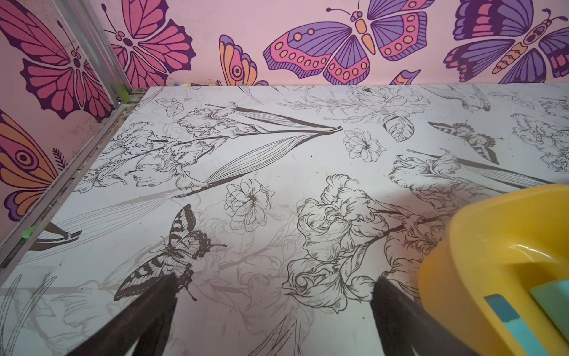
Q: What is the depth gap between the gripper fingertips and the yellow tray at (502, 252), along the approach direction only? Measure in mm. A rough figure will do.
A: approximately 70mm
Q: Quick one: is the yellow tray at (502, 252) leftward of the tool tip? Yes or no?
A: no
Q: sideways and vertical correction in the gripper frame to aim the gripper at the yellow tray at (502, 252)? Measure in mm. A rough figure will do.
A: 205mm to the right, 53mm down
